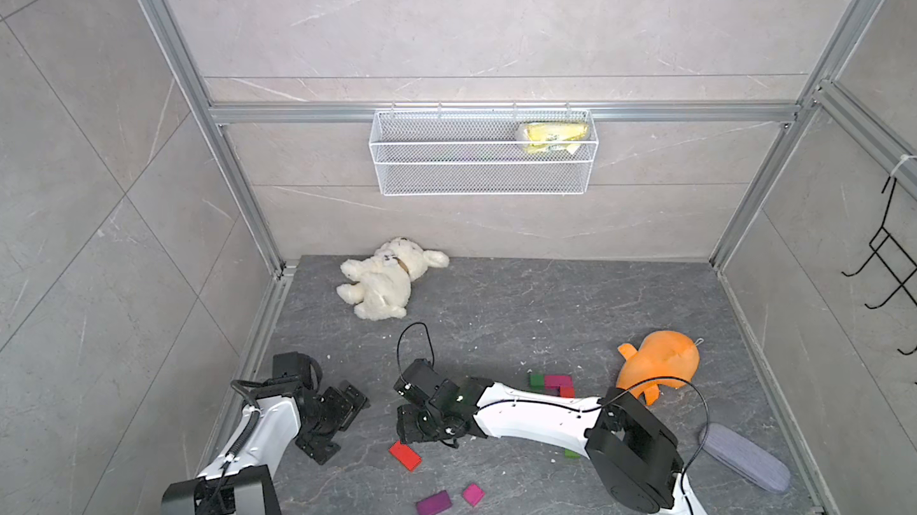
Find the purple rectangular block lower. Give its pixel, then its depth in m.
(433, 504), 0.843 m
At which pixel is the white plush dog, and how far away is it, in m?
(378, 287), 1.046 m
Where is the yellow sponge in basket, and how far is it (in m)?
(545, 137), 0.864 m
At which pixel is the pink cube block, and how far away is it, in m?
(473, 494), 0.847 m
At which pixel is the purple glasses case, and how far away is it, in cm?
(731, 447), 87.6 cm
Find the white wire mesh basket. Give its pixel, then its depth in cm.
(459, 158), 90.2 cm
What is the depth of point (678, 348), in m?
0.960
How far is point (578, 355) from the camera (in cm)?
105.3
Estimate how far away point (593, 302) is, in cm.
115.3
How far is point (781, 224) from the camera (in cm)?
104.3
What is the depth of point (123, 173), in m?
0.740
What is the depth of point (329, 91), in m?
0.919
